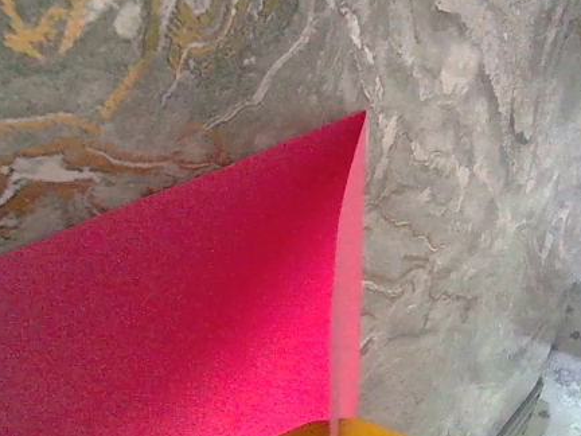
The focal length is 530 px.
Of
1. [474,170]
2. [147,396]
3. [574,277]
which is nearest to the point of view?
[147,396]

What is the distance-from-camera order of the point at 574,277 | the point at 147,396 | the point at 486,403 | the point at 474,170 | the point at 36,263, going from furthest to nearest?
the point at 574,277 → the point at 486,403 → the point at 474,170 → the point at 147,396 → the point at 36,263

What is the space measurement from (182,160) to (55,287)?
0.087ft

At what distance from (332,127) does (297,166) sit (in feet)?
0.050

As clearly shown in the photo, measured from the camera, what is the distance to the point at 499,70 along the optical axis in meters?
0.175

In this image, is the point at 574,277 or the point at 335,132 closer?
the point at 335,132

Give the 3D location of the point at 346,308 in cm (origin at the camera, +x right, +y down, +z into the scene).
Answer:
(1.5, 2.4, 13.5)

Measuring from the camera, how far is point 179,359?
9.4 cm

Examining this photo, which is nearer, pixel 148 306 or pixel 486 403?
pixel 148 306

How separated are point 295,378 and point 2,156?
0.077 m

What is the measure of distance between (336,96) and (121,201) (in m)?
0.052

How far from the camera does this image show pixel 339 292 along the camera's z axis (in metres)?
0.125

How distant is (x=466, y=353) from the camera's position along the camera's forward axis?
10.61 inches

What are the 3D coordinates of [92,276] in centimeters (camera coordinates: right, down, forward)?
(-2.8, 0.8, 7.7)

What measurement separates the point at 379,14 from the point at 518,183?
153 millimetres

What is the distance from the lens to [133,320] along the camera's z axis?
0.085 meters

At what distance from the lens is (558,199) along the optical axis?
0.319 metres

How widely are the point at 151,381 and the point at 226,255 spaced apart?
0.083 feet

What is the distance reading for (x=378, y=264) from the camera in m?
0.152

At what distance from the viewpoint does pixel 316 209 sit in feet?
0.351

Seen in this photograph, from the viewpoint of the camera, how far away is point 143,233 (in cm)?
8.2

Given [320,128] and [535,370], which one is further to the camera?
[535,370]

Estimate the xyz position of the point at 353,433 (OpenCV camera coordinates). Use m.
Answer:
(0.010, 0.034, 0.080)
